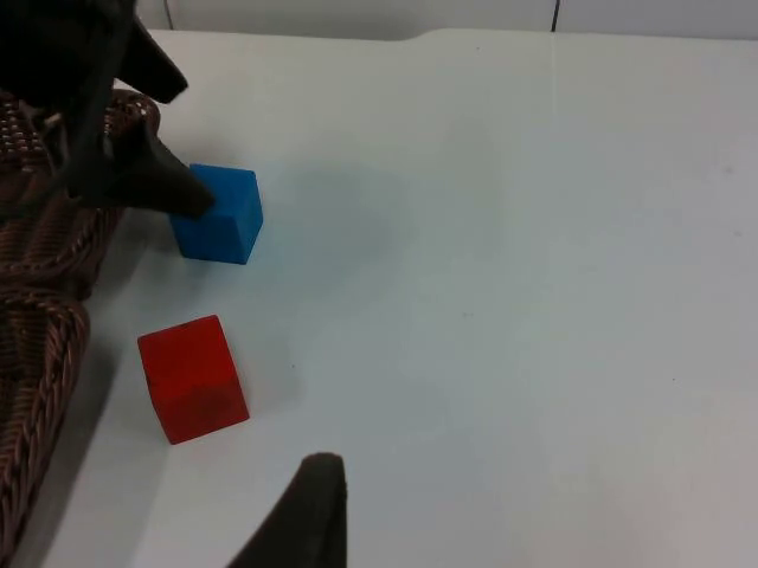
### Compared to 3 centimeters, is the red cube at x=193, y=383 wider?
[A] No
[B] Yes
B

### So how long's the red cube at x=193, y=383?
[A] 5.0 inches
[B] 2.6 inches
B

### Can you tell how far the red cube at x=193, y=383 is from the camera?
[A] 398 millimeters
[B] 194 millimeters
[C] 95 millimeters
A

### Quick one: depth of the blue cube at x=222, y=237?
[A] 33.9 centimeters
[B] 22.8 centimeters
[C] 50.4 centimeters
C

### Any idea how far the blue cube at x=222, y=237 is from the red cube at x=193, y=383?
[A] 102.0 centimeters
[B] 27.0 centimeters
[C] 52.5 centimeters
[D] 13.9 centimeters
D

